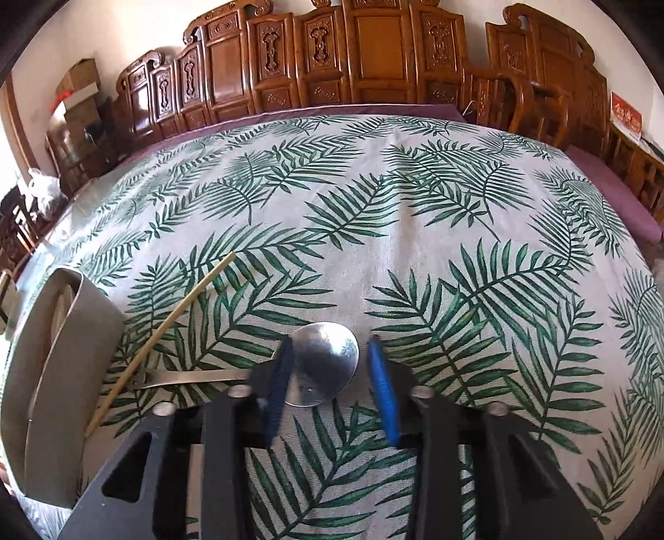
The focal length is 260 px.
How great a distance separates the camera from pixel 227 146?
361 millimetres

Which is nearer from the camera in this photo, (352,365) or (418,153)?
(352,365)

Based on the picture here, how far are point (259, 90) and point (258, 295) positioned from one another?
1.150m

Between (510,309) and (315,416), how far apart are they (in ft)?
0.425

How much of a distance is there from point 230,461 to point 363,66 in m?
1.134

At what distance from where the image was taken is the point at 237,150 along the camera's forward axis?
335mm

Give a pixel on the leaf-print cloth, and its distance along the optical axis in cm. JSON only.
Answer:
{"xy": [415, 233], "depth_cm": 17.9}

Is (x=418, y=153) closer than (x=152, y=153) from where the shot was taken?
Yes

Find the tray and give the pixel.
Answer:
(62, 374)

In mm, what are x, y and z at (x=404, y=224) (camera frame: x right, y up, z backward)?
(56, 42, -185)

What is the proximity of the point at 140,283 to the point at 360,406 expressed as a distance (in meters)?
0.204

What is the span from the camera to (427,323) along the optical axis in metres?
0.133

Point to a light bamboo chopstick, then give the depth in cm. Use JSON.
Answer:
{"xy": [157, 336], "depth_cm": 14.1}

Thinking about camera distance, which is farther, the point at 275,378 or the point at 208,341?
the point at 208,341

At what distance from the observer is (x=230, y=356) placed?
13.5 centimetres

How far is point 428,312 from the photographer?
13.8 centimetres

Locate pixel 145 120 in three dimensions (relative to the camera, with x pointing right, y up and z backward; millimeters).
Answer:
(-1138, 987, -1029)

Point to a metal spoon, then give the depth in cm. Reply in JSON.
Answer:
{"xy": [325, 368], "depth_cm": 11.4}

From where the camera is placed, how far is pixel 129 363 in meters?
0.135

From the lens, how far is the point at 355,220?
0.638 ft

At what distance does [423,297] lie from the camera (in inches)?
5.69
